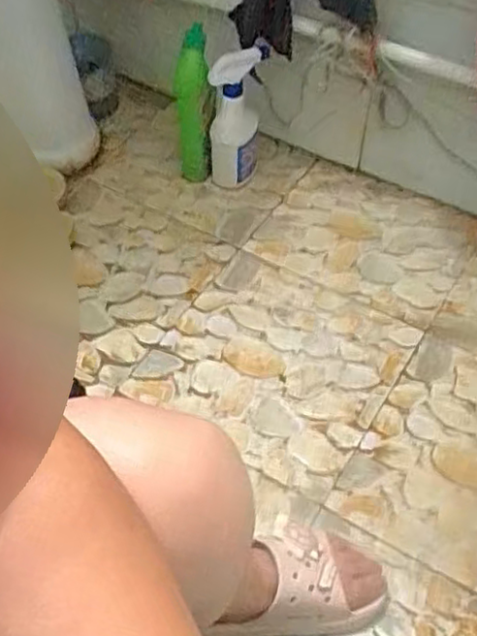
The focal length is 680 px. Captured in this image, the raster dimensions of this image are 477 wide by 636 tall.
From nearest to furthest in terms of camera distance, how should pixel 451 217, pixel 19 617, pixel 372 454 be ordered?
pixel 19 617
pixel 372 454
pixel 451 217

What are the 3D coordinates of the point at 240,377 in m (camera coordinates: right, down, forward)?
(0.003, 0.078, 0.881)

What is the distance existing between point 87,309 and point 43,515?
704 mm

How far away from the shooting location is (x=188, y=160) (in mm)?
1080

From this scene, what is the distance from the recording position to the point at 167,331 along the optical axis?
0.919 metres

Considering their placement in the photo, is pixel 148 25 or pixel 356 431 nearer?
pixel 356 431

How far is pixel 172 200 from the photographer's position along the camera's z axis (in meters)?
1.061

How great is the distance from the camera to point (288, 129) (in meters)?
1.105

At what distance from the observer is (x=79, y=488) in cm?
26.5

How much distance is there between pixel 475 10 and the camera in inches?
33.97

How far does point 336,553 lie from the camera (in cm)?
68.3

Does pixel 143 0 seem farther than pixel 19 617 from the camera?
Yes

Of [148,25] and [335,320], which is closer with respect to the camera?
[335,320]

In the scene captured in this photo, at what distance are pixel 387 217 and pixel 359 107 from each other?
169 mm

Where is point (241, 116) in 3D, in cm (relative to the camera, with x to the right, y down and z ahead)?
(0.5, -29.5, 102.1)

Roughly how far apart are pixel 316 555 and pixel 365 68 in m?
0.637

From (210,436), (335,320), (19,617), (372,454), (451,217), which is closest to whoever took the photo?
(19,617)

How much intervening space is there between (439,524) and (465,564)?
1.96 inches

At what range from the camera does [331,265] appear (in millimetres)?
990

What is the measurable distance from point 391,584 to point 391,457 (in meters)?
0.152

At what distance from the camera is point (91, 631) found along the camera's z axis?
0.244 meters

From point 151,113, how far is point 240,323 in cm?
47.4

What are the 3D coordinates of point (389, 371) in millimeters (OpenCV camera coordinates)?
(195, 70, 878)
